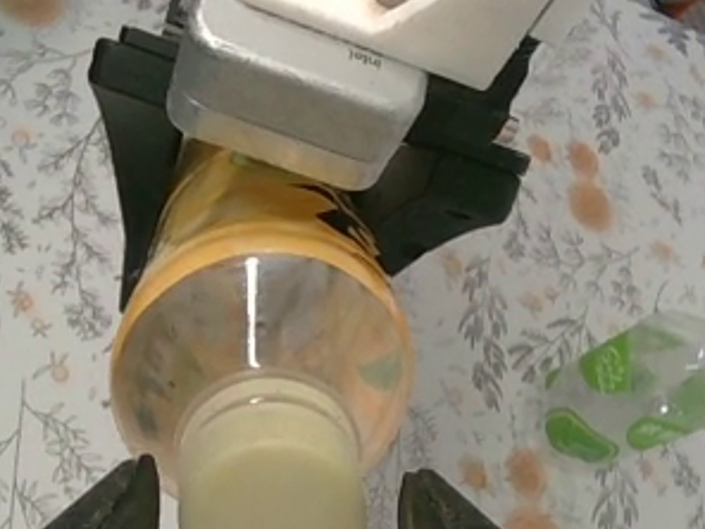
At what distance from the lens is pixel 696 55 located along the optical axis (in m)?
0.84

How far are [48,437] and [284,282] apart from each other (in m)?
0.32

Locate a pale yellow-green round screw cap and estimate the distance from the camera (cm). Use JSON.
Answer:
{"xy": [265, 492], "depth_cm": 14.2}

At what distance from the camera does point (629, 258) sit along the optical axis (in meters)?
0.69

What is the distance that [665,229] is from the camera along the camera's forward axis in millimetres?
729

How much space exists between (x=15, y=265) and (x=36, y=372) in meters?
0.06

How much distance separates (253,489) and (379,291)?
0.172 ft

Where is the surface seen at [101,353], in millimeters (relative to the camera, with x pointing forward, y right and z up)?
(479, -131, -46)

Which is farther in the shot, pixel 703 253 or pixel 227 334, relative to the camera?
pixel 703 253

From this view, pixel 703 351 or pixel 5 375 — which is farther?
pixel 703 351

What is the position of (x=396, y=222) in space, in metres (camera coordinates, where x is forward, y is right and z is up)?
(0.249, 0.011, 0.010)

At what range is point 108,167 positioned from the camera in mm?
530

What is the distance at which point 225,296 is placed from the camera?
0.554ft

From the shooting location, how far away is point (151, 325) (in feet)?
0.57

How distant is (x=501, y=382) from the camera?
592 millimetres

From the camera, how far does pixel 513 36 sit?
15.6 centimetres

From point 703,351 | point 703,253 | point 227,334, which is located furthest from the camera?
point 703,253
